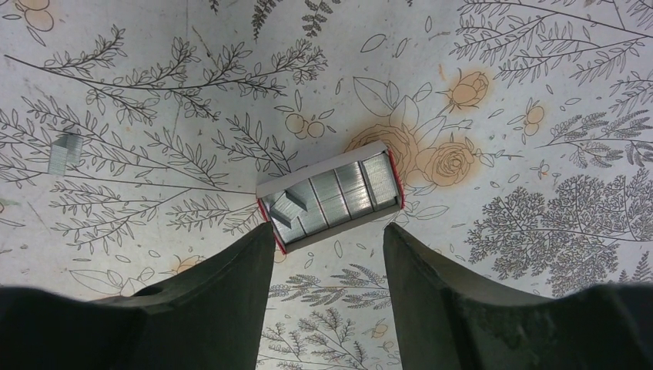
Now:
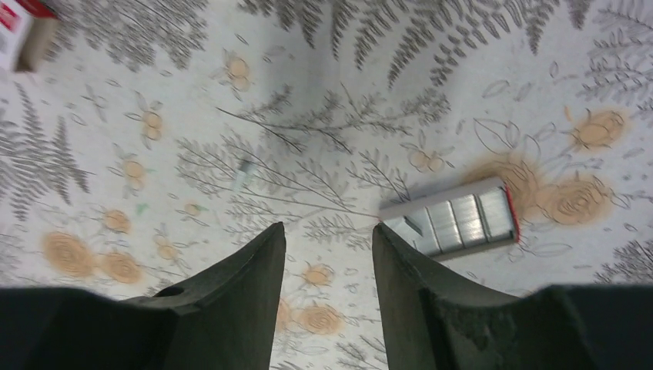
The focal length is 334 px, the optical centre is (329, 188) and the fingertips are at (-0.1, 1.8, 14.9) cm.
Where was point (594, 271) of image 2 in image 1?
[467, 229]
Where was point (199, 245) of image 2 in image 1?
[12, 253]
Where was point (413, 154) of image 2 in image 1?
[289, 118]
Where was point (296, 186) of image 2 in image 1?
[148, 163]
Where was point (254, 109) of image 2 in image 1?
[70, 59]
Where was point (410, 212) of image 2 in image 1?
[291, 185]
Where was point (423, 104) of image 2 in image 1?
[296, 58]
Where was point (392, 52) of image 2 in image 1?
out of view
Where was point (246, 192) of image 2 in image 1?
[76, 175]
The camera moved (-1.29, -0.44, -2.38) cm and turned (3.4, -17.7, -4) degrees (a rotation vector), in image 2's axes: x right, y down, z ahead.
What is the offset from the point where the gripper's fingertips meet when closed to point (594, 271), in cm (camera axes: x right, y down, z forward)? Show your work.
Match in image 1: (467, 229)
Lens distortion: small, but there's too little parallax to triangulate reliably
Estimated depth ≈ 19.3 cm
Right of the camera ≈ 15.5 cm
Down from the camera ≈ 4.9 cm
From the fingertips = (right, down, depth) − fingertips = (15.5, 4.9, 19.3) − (-0.1, 1.8, 14.9) = (15.6, 3.1, 4.4) cm
Between the fingers? no
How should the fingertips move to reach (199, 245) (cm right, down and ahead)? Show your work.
Match in image 1: (12, 253)
Lens distortion: small
Corrected for the turn = (12, 253) rotated by (-3.4, 17.7, 4) degrees = (162, 244)
Parallax in x = 162 − 199 = -37 px
Pixels from centre = 162 − 329 = -167 px
Depth = (focal length × move right − pixels from centre × move ahead) / parallax = (334 × (-1.29) − (-167) × (-2.38)) / (-37) = (-430.86 − 397.46) / (-37) = -828.32 / (-37) = 22.4 cm
Right of the camera = (x − centre x) × depth / focal length = (199 − 329) × 22.4 / 334 = -8.7 cm
Down from the camera = (y − centre y) × depth / focal length = (245 − 188) × 22.4 / 334 = 3.8 cm
From the fingertips = (right, down, depth) − fingertips = (-8.7, 3.8, 22.4) − (-0.1, 1.8, 14.9) = (-8.6, 2.0, 7.5) cm
Between the fingers? no
